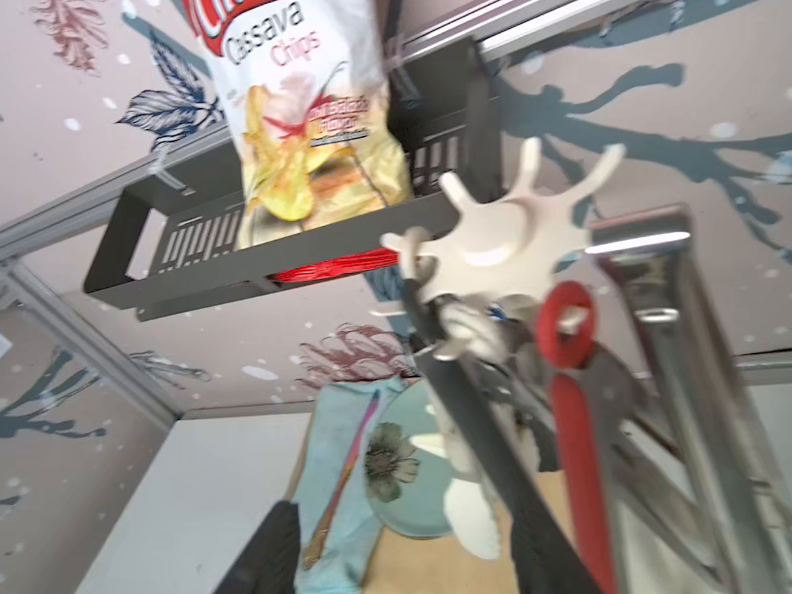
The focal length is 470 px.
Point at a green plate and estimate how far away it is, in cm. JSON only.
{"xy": [409, 475], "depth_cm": 57.3}
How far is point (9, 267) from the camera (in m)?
0.741
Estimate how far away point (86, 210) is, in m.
0.561
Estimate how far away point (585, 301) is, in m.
0.134
